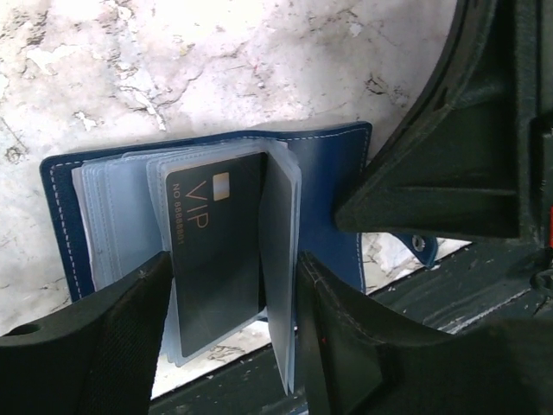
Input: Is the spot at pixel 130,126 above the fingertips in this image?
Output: yes
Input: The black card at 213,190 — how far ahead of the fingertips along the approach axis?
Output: 0.9 inches
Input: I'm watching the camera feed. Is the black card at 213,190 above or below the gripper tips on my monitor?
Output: above
